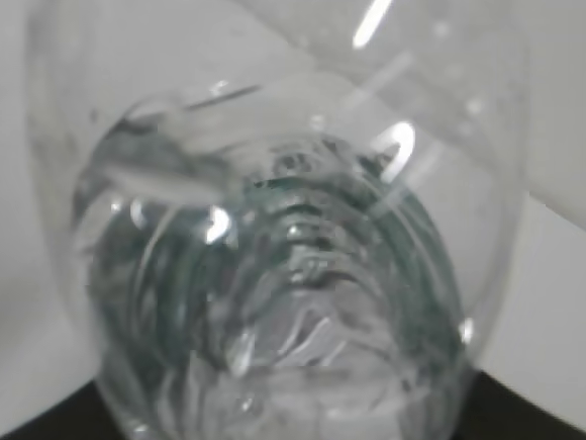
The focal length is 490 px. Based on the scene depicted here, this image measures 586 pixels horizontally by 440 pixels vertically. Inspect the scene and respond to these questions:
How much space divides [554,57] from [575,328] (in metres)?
0.248

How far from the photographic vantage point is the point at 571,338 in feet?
1.390

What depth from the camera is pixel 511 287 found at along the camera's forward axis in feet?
1.415

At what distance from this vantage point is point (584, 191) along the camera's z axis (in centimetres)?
55.2

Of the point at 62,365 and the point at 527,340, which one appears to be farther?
the point at 527,340

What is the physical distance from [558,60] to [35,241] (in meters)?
0.465

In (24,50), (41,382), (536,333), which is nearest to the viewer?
(41,382)

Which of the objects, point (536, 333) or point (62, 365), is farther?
point (536, 333)

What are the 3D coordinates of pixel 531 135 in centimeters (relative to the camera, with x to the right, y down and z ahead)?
(25.1, -8.9, 52.3)

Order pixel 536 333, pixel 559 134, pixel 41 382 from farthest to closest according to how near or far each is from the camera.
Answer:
pixel 559 134 > pixel 536 333 > pixel 41 382

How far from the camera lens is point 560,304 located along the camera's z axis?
0.446 metres

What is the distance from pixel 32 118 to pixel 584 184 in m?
0.537

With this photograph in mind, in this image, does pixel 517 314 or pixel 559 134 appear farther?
pixel 559 134

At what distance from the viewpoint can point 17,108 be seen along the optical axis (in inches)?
12.38

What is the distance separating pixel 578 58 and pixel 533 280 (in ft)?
0.692

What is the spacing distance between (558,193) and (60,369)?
53.0 cm

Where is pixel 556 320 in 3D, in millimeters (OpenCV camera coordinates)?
(224, 85, 431)

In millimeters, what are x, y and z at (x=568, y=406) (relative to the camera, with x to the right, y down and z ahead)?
(203, 137, 375)

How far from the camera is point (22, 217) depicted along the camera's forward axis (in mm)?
275

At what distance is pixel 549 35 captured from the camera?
455mm

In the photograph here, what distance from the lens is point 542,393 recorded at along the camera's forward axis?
37.2 centimetres

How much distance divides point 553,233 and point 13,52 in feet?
1.669

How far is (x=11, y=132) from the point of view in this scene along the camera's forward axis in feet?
0.992
